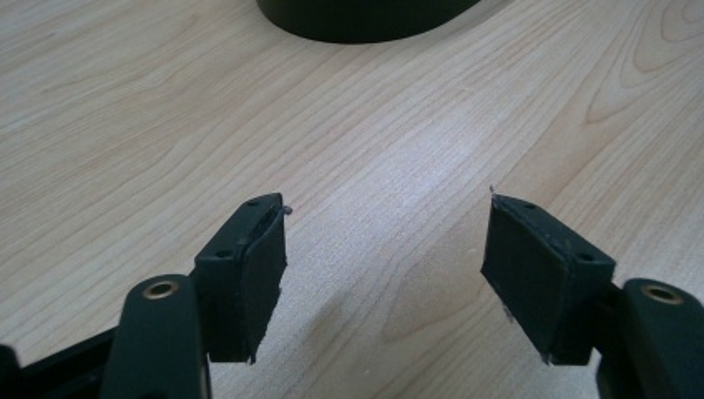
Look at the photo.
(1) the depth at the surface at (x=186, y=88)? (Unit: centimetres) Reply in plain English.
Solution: 19.3 centimetres, roughly.
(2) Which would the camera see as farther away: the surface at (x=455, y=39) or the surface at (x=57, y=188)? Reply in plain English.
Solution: That would be the surface at (x=455, y=39).
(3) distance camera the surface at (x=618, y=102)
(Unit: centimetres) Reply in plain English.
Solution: 16.1 centimetres from the camera.
